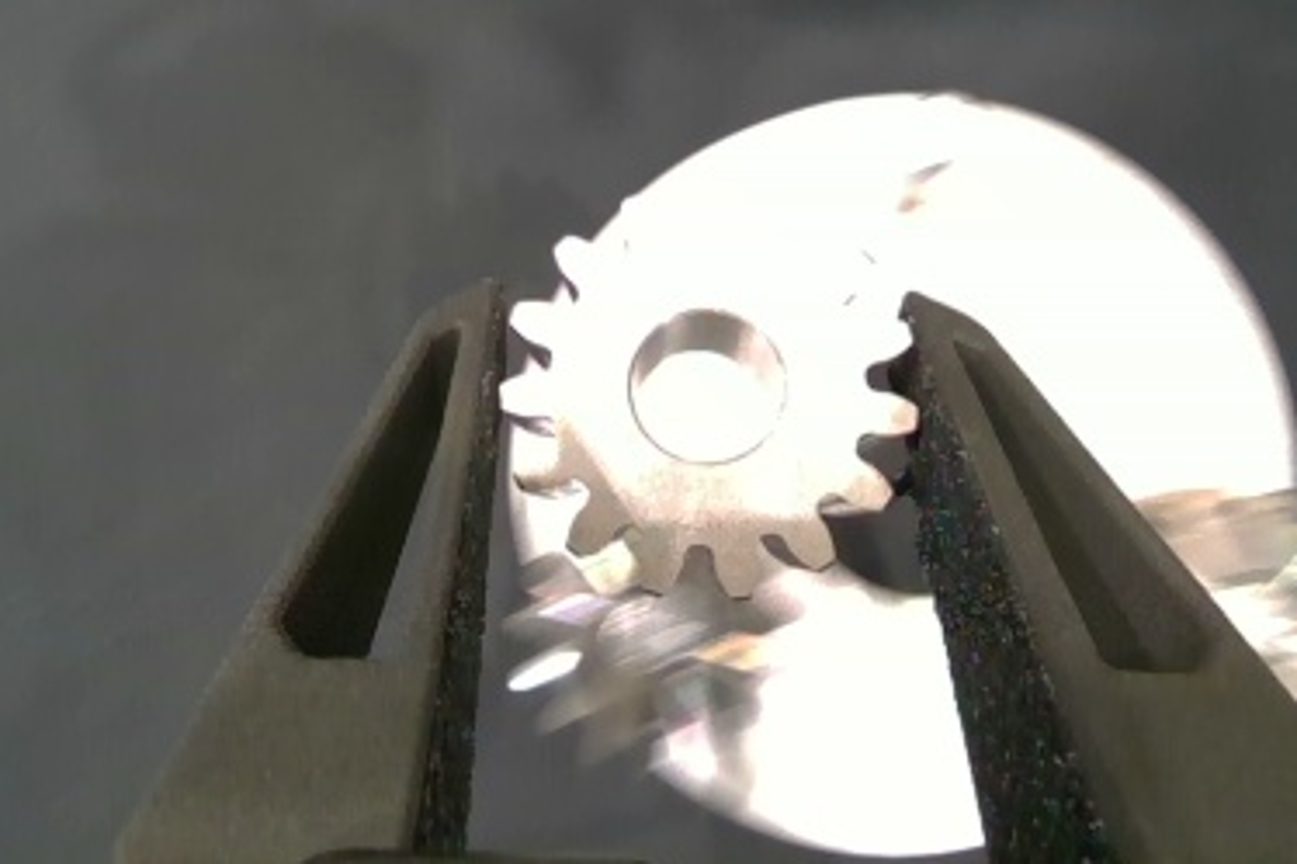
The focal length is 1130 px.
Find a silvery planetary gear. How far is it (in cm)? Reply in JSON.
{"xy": [702, 414], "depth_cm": 11.4}
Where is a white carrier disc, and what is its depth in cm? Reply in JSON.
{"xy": [1055, 258], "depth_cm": 21.5}
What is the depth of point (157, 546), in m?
0.212
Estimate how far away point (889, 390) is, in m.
0.115
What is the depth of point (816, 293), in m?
0.110
